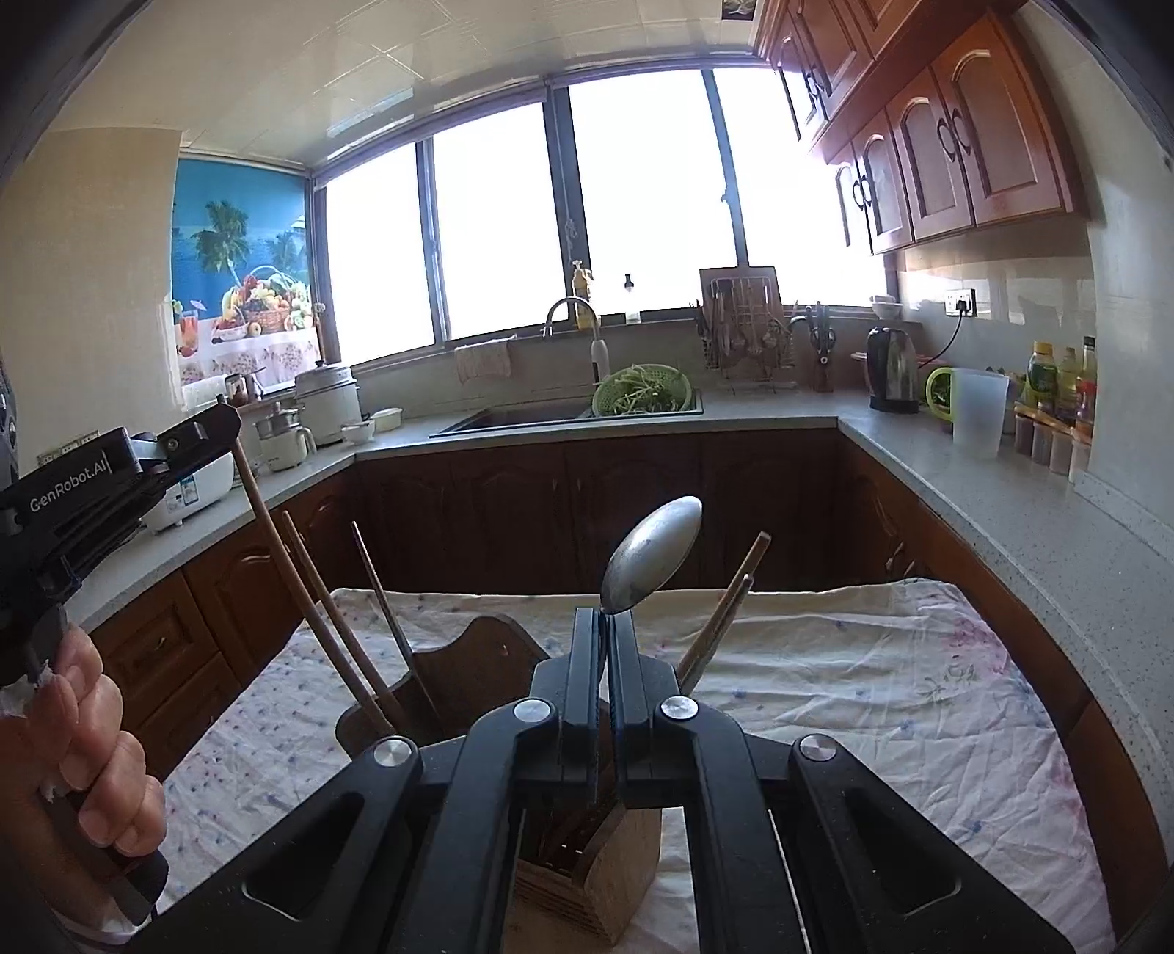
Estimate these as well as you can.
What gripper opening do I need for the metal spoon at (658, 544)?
~16 millimeters
